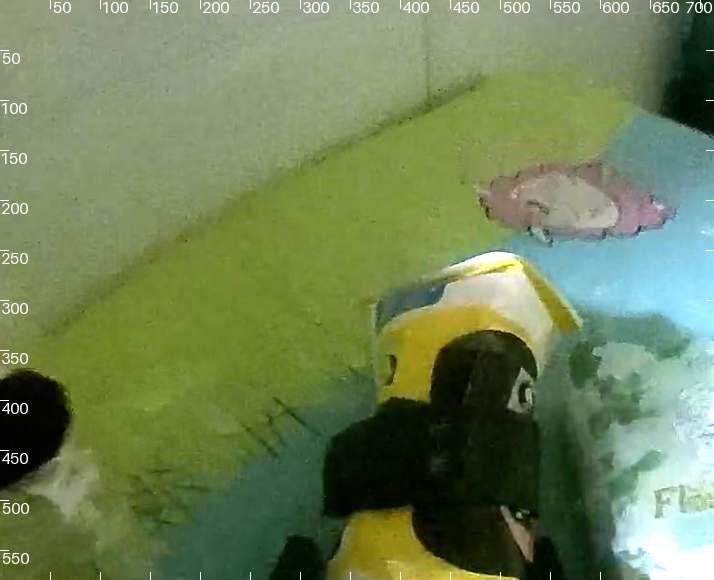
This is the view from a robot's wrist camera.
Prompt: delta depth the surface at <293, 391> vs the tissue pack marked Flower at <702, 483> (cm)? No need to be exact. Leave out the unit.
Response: 7

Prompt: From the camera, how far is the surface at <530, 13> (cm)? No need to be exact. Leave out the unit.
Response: 40

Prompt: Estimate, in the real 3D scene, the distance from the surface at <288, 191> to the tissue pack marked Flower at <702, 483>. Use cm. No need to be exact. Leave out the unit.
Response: 21

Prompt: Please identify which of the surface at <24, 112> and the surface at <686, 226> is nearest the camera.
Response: surface at <24, 112>

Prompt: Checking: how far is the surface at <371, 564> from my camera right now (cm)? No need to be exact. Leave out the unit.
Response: 9

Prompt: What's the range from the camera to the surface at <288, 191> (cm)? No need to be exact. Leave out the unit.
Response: 26

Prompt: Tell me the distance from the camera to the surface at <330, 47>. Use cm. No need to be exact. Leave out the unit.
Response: 28

